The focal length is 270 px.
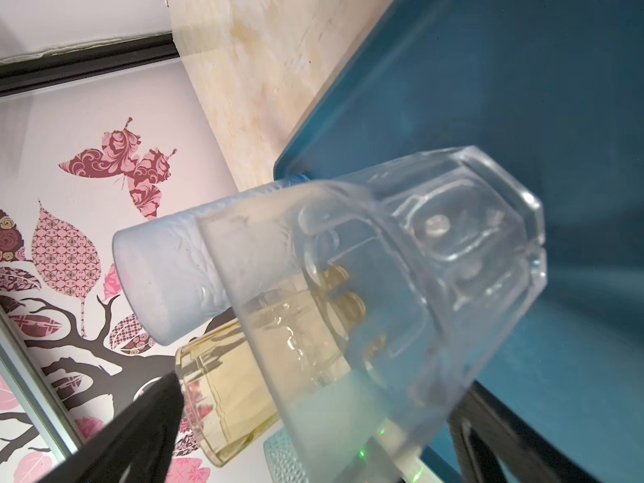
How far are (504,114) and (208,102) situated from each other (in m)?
0.456

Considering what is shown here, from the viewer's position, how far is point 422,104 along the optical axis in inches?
3.99

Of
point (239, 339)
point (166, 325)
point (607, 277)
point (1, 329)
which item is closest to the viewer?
point (607, 277)

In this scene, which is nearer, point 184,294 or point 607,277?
point 607,277

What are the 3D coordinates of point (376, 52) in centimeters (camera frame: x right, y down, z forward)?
(2.2, -7.0, 10.6)

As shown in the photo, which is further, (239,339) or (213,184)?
(213,184)

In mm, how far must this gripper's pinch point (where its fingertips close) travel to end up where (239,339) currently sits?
116

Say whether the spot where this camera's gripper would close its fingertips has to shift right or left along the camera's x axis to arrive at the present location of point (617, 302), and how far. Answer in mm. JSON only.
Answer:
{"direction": "right", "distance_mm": 85}

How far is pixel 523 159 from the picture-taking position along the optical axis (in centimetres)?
8.1

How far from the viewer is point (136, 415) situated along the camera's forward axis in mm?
74

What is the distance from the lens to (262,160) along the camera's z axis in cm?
31.1

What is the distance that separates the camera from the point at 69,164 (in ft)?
1.537

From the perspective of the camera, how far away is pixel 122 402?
51.5cm

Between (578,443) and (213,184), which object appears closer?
(578,443)

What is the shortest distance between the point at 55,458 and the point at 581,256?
2.390ft

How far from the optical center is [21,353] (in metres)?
0.433

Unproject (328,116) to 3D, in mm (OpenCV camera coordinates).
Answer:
(3, -67, 152)

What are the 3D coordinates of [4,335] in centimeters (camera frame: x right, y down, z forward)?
(-50.2, 13.9, 41.7)

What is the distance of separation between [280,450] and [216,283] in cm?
12.9

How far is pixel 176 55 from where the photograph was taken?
1.699 feet

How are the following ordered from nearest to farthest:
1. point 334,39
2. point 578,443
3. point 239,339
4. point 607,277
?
point 607,277
point 578,443
point 334,39
point 239,339

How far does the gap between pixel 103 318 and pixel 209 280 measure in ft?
1.575

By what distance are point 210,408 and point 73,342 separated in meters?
0.491

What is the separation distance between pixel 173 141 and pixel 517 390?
0.618 meters

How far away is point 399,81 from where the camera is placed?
0.346ft

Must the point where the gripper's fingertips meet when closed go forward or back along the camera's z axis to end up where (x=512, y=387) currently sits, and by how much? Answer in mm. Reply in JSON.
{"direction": "forward", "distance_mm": 28}

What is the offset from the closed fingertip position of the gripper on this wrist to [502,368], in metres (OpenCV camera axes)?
(0.083, 0.006, 0.028)
